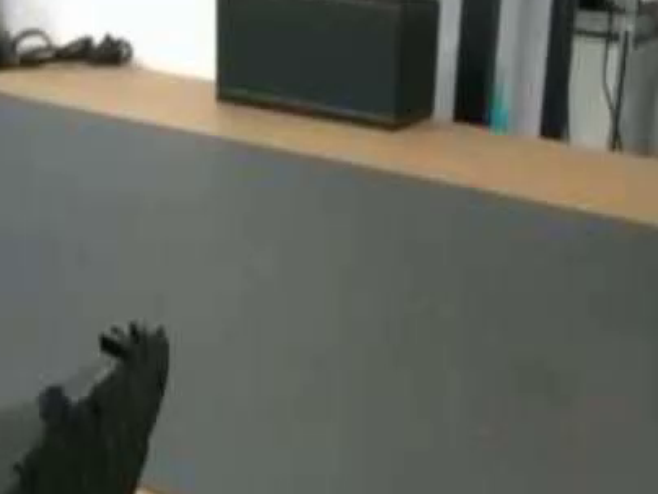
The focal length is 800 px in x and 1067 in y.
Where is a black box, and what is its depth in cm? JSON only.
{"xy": [313, 49], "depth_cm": 78.2}
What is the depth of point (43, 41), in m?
1.05
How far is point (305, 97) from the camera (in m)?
0.80
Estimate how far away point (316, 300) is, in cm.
41.2
